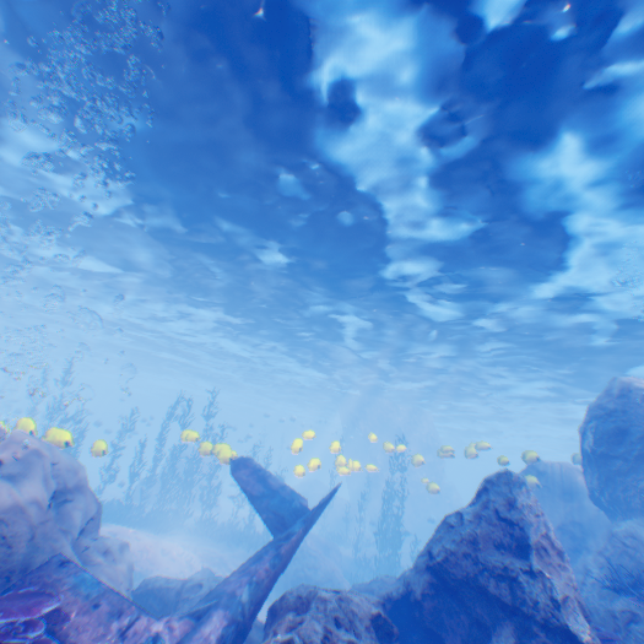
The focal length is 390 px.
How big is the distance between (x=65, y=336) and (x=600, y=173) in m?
47.5

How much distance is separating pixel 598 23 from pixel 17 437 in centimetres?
1360

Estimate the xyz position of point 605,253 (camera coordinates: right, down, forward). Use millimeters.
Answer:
(9505, -2319, 12681)

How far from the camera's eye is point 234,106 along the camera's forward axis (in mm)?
10141

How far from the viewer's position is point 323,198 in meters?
12.9

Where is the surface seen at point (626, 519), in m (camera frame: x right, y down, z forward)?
(7.49, 4.84, 9.57)

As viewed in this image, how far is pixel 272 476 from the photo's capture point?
1128 centimetres

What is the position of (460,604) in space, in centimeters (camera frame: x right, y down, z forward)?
(260, 523, 745)

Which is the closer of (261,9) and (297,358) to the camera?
(261,9)

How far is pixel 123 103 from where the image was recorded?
35.5ft

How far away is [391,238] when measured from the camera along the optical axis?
1431 centimetres

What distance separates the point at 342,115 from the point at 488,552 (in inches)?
398

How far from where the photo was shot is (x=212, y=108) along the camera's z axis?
1036 centimetres

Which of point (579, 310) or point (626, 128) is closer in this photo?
point (626, 128)

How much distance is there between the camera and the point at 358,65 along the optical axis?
8417mm

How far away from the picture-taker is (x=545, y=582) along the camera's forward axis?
666 cm

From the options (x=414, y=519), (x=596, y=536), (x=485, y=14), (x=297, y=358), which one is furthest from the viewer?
(x=414, y=519)

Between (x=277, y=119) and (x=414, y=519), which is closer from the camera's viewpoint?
(x=277, y=119)

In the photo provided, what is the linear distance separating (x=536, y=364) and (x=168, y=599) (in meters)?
22.3

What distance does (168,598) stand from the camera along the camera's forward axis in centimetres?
946

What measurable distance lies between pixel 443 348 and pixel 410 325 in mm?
3916

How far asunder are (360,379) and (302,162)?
2664 cm

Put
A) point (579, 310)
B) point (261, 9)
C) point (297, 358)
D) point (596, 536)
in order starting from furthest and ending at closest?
1. point (297, 358)
2. point (579, 310)
3. point (596, 536)
4. point (261, 9)
